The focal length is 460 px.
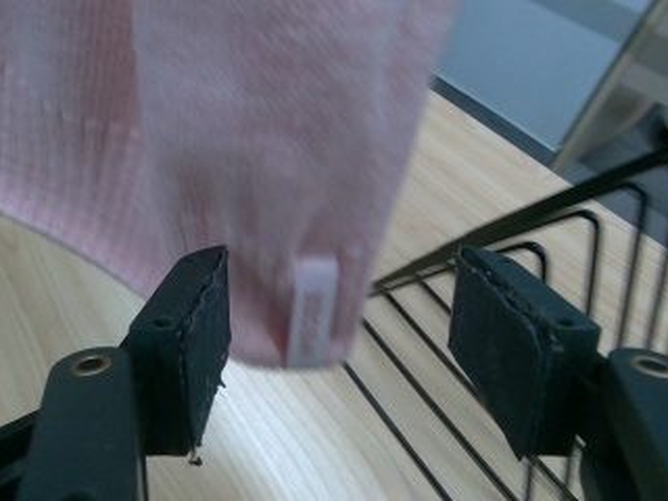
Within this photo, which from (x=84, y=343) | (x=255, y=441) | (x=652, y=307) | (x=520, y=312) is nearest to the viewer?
(x=520, y=312)

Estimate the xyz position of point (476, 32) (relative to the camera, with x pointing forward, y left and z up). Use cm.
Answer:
(145.8, -45.0, 69.0)

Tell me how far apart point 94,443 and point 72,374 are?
0.015 m

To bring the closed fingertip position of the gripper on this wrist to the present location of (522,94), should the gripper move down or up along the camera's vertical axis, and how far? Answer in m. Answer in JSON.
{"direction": "up", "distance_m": 0.487}

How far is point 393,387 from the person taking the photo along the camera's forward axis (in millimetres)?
304

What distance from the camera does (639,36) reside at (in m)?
1.168

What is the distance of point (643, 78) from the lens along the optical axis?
1.205 metres

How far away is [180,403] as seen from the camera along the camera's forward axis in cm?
6.7

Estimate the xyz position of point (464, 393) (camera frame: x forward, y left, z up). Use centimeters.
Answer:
(30.9, -8.7, -9.6)

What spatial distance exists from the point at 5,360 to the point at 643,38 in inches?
57.25

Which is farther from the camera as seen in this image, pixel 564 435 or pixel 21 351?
pixel 21 351

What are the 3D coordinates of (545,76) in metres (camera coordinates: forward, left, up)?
(1.357, -0.615, 0.508)

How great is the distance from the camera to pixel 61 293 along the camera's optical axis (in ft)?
1.021

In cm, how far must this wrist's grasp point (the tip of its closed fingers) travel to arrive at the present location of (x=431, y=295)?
25.5

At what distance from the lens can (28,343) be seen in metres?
0.284

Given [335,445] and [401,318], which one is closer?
[335,445]

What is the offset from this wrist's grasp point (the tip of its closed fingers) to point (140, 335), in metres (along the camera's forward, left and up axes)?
(-0.047, 0.030, -0.006)

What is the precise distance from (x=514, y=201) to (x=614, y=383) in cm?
40.5

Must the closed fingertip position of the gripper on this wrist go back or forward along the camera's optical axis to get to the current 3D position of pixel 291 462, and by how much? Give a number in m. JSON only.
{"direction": "forward", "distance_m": 0.151}

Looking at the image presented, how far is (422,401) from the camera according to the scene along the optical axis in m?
0.301

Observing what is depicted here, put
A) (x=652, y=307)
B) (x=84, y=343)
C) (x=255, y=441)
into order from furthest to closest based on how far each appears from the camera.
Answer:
(x=652, y=307) > (x=84, y=343) > (x=255, y=441)

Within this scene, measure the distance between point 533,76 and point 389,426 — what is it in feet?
4.540

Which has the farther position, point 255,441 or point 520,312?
point 255,441

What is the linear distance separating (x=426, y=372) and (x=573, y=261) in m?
0.183

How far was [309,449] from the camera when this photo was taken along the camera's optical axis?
270 millimetres

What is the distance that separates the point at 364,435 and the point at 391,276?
126 millimetres

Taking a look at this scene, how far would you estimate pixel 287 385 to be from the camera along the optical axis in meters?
0.293
